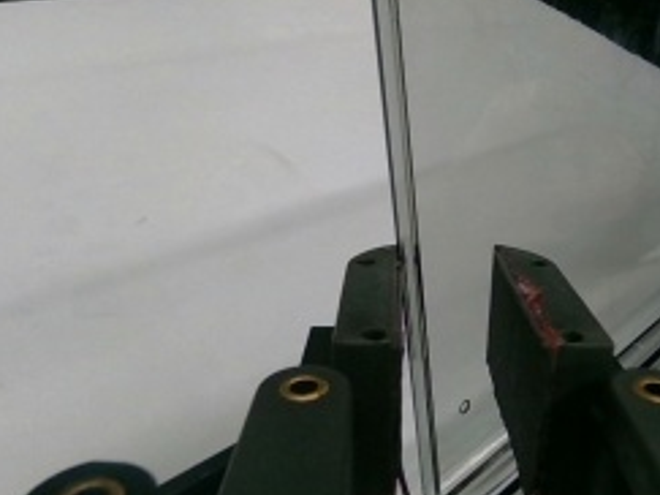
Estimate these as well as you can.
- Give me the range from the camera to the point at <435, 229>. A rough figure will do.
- The depth is 11cm.
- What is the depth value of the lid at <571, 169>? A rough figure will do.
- Around 15cm.
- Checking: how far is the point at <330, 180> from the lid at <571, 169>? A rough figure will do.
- Roughly 13cm.
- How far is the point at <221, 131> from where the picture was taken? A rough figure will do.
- That's 28cm.
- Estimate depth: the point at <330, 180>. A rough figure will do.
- About 26cm from the camera.
